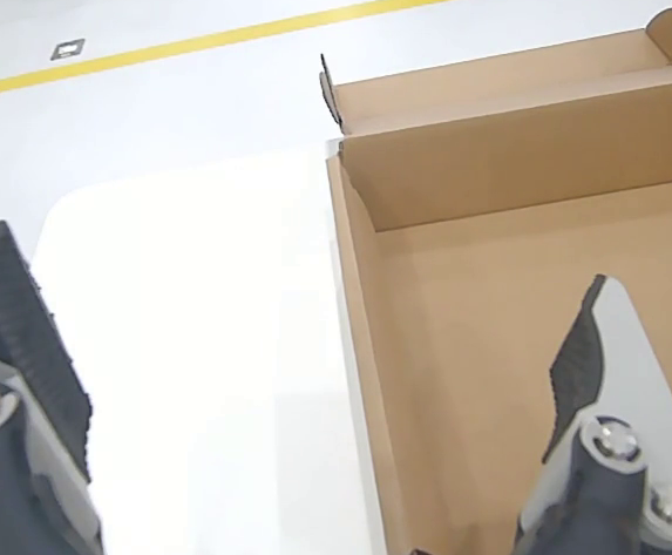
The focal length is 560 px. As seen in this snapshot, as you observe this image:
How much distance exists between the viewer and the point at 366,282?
0.270m

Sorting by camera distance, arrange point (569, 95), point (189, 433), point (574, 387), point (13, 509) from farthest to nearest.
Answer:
point (569, 95) → point (189, 433) → point (574, 387) → point (13, 509)

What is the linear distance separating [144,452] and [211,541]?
6.3cm

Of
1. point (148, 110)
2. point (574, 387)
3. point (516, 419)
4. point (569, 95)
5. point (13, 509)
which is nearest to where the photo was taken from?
point (13, 509)

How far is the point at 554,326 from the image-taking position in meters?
0.307

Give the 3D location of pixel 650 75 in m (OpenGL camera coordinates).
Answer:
(0.190, 0.122, -0.341)

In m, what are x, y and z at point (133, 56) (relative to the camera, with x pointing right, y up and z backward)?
(-0.755, 0.822, -2.006)

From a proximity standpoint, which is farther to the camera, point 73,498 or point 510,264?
point 510,264

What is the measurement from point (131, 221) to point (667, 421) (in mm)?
385

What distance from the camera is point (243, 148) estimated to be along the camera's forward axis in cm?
159.9

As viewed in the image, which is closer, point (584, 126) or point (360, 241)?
point (360, 241)

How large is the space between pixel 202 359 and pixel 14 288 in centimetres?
23.8

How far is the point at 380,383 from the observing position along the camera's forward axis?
0.225 m

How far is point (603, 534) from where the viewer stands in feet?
0.244

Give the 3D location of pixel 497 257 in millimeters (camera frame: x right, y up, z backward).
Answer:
(97, 12, -342)

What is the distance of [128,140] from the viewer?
171.2 cm

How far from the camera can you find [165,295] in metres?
0.366

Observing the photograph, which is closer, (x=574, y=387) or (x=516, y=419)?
(x=574, y=387)

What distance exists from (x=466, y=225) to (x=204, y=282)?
173mm

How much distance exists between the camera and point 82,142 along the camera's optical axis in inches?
68.44

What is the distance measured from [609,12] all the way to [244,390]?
1927mm

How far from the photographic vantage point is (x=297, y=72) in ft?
5.895

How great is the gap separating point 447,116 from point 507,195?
6.4 cm
